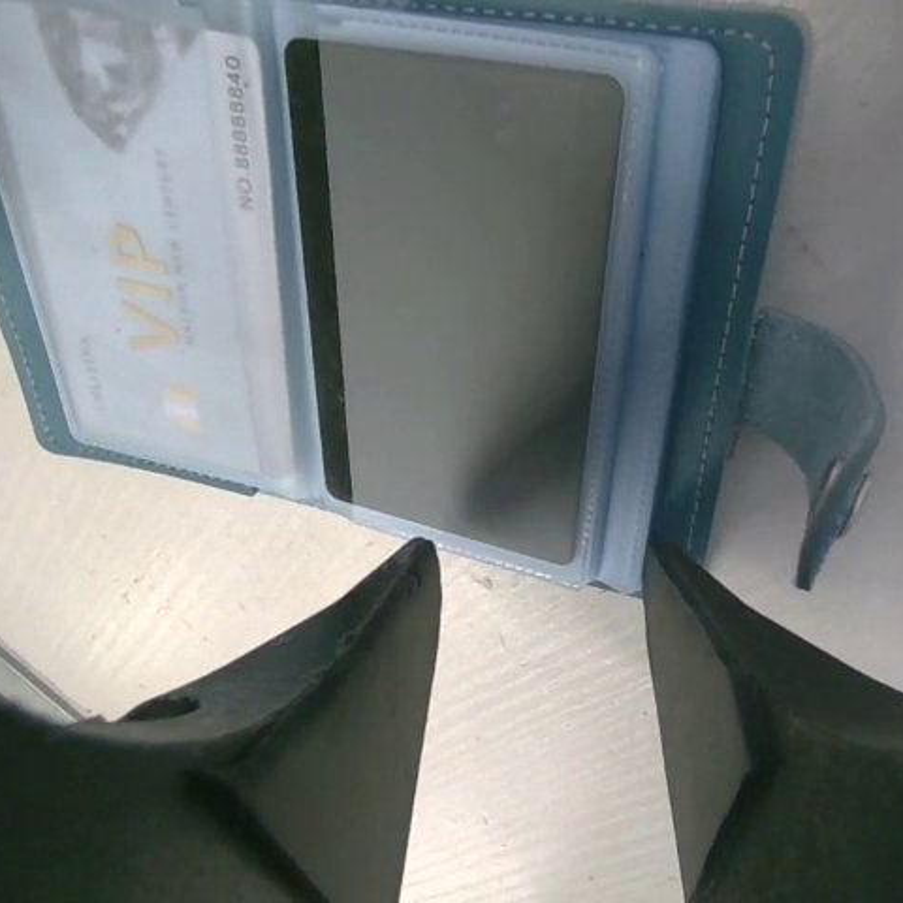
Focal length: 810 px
Prompt: For the next grasp on the card holder located at <749, 226>, shift left or shift right? Answer in a sentence.
Response: Relative to my fingers, the card holder located at <749, 226> is on my right.

Prompt: Say the depth of the card holder located at <749, 226>. Roughly is fine. Answer in a sentence.
Response: The depth at the card holder located at <749, 226> is 12 cm.

Prompt: Lateral shift needed to align the end effector with the silvery VIP card located at <153, 245>? Roughly is fine. Answer in a sentence.
Response: The left-right offset of the silvery VIP card located at <153, 245> with respect to the end effector is 7 cm to the left.

